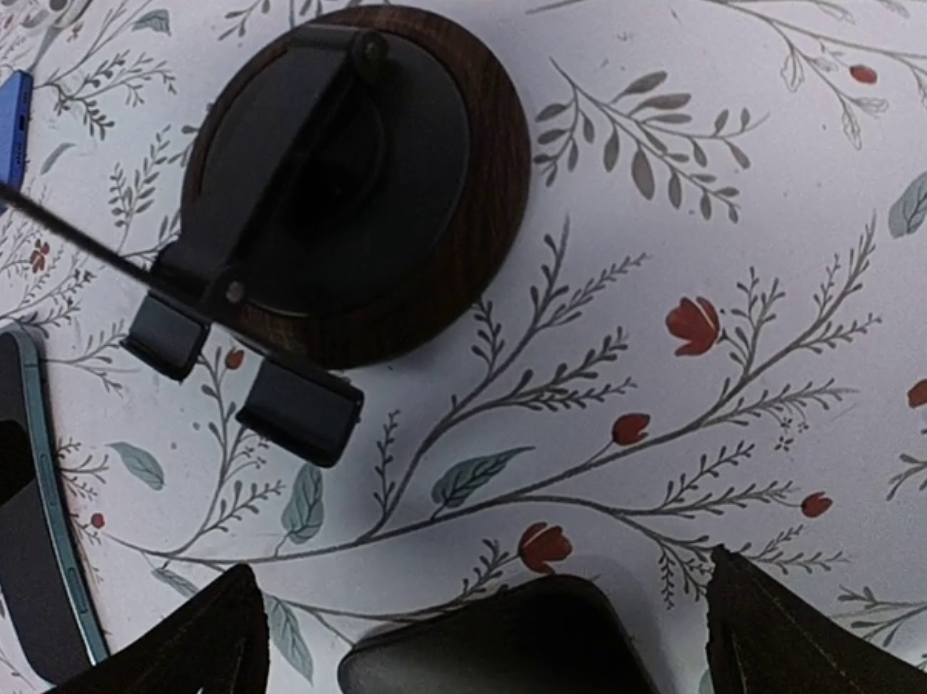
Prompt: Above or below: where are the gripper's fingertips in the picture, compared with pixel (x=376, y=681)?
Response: above

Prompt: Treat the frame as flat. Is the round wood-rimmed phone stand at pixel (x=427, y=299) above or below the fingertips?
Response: above

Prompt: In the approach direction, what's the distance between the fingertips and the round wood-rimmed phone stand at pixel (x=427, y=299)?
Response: 4 centimetres

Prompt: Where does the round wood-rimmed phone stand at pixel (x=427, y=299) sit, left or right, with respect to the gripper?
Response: left

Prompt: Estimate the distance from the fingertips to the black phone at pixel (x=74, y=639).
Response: 17 centimetres

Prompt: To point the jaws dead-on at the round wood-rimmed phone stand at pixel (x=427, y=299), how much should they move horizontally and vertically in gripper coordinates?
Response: 1 centimetre left and 5 centimetres up

